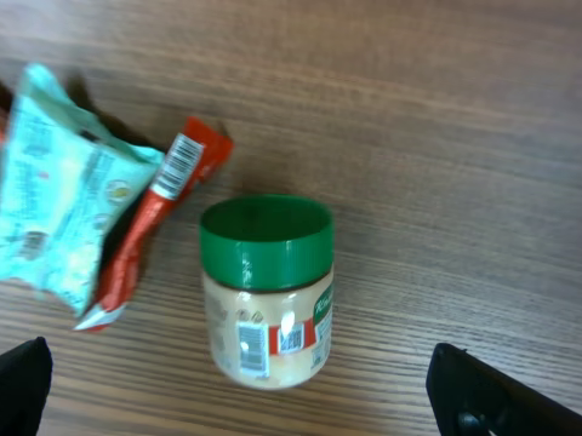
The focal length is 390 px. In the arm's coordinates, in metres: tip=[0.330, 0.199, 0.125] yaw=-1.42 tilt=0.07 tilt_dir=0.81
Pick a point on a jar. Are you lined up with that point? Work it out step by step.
Jar: at (264, 231)
Going straight down, the gripper lands at: (247, 229)
Gap right in the image ≈ 0.007 m
Gap up in the image ≈ 0.000 m
Image right, in the arm's axes = (cos(yaw), sin(yaw)) = (cos(-1.42), sin(-1.42)) = (0.150, -0.989)
Image up, in the arm's axes = (-sin(yaw), cos(yaw)) = (0.989, 0.150)
Move = gap right * image right + gap up * image up = 0.007 * (0.150, -0.989) + 0.000 * (0.989, 0.150) = (0.001, -0.007) m
Goal = tip + move = (0.330, 0.199) + (0.001, -0.007) = (0.331, 0.192) m
Length of the move = sqrt(0.001^2 + (-0.007)^2) = 0.007 m
Lined up (within 0.02 m)? 0.007 < 0.02, so yes
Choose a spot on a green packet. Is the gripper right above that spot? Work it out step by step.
Green packet: at (76, 173)
Going straight down, the gripper lands at: (247, 229)
Gap right in the image ≈ -0.082 m
Gap up in the image ≈ 0.019 m
Image right, in the arm's axes = (cos(yaw), sin(yaw)) = (cos(-1.42), sin(-1.42)) = (0.150, -0.989)
Image up, in the arm's axes = (-sin(yaw), cos(yaw)) = (0.989, 0.150)
Move = gap right * image right + gap up * image up = -0.082 * (0.150, -0.989) + 0.019 * (0.989, 0.150) = (0.006, 0.084) m
Goal = tip + move = (0.330, 0.199) + (0.006, 0.084) = (0.336, 0.283) m
Length of the move = sqrt(0.006^2 + 0.084^2) = 0.084 m
Lined up (within 0.02 m)? 0.084 >= 0.02, so no
